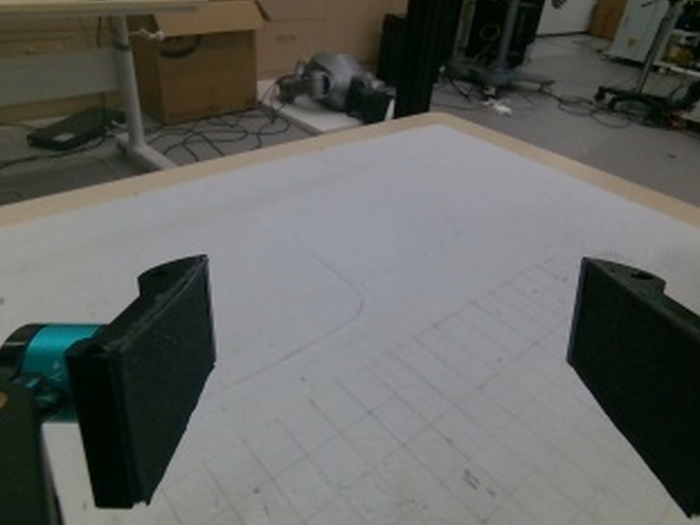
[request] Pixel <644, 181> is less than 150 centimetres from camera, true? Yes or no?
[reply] No
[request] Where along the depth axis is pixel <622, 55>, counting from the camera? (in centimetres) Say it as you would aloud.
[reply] Four hundred thirty-eight centimetres
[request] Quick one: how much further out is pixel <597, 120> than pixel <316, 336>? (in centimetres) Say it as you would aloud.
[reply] Two hundred sixty-seven centimetres
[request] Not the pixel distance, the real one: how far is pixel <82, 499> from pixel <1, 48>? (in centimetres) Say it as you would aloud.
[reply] Two hundred nine centimetres
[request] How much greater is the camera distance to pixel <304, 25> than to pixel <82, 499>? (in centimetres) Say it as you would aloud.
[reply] Two hundred sixty-eight centimetres
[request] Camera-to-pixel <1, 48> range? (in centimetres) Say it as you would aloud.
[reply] One hundred seventy-two centimetres
